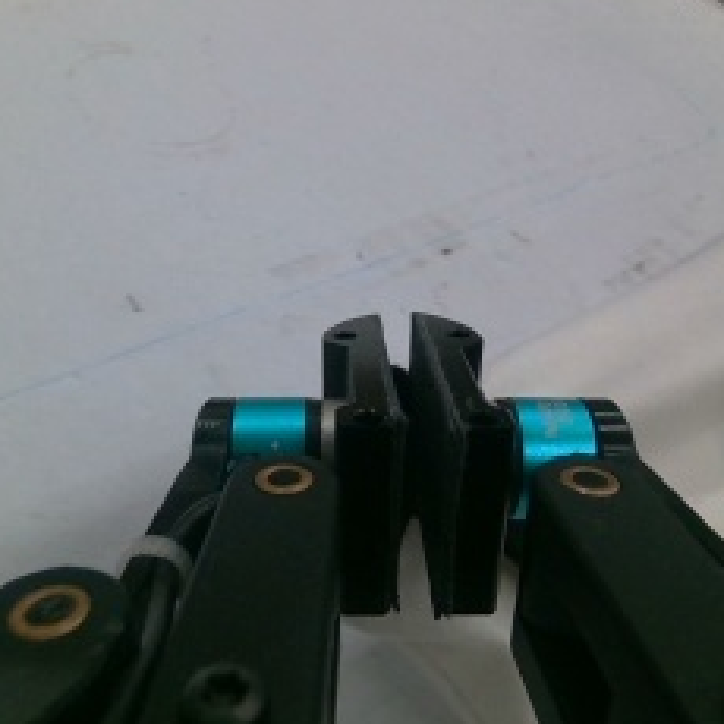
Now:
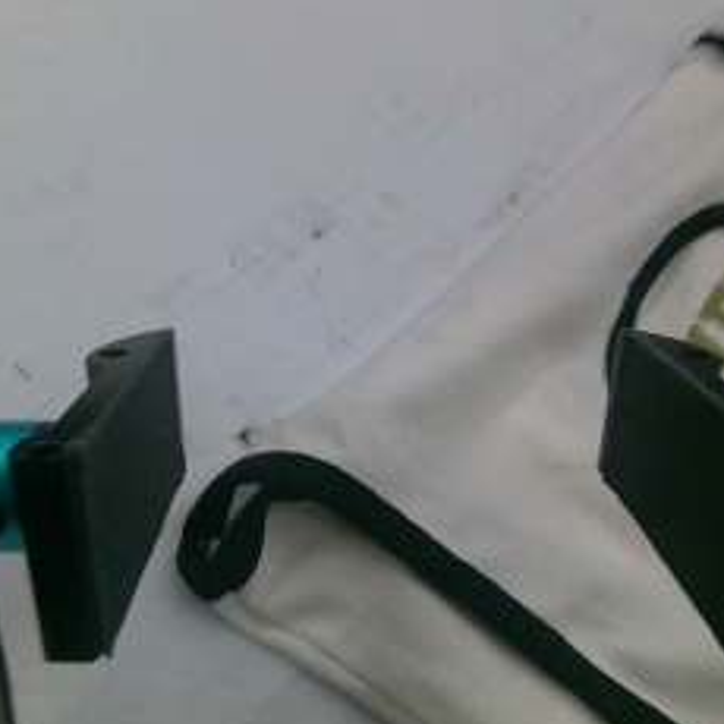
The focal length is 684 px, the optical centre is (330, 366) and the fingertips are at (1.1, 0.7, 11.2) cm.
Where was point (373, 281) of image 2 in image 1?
[498, 308]
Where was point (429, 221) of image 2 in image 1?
[557, 268]
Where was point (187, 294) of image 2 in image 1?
[311, 273]
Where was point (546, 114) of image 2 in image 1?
[672, 201]
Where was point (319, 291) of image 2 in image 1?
[444, 303]
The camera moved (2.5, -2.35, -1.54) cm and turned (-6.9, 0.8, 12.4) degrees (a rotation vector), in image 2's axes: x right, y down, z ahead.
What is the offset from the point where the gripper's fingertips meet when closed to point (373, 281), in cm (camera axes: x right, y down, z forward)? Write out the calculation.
Same point in image 1: (498, 308)
Lens distortion: small
With the camera's turn undone = (498, 308) rotated by (6.9, -0.8, -12.4) degrees = (466, 190)
Parallax in x = 466 - 373 = 93 px
Pixels from centre = 466 - 330 = 136 px
Depth = (focal length * move right - pixels from centre * move ahead) / parallax = (684 * 2.5 - 136 * (-1.54)) / 93 = (1710 - (-209.44)) / 93 = 1919.44 / 93 = 20.6 cm
Right of the camera = (x - centre x) * depth / focal length = (373 - 330) * 20.6 / 684 = 1.3 cm
Down from the camera = (y - centre y) * depth / focal length = (281 - 366) * 20.6 / 684 = -2.6 cm
From the fingertips = (right, down, depth) - fingertips = (1.3, -2.6, 20.6) - (1.1, 0.7, 11.2) = (0.2, -3.3, 9.4) cm
Would closing now pinch that exact spot? no
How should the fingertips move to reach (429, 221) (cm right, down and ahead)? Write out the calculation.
Same point in image 1: (557, 268)
Lens distortion: small
With the camera's turn undone = (557, 268) rotated by (6.9, -0.8, -12.4) degrees = (517, 136)
Parallax in x = 517 - 429 = 88 px
Pixels from centre = 517 - 330 = 187 px
Depth = (focal length * move right - pixels from centre * move ahead) / parallax = (684 * 2.5 - 187 * (-1.54)) / 88 = (1710 - (-287.98)) / 88 = 1997.98 / 88 = 22.7 cm
Right of the camera = (x - centre x) * depth / focal length = (429 - 330) * 22.7 / 684 = 3.3 cm
Down from the camera = (y - centre y) * depth / focal length = (221 - 366) * 22.7 / 684 = -4.8 cm
From the fingertips = (right, down, depth) - fingertips = (3.3, -4.8, 22.7) - (1.1, 0.7, 11.2) = (2.2, -5.5, 11.5) cm
Would closing now pinch that exact spot? no
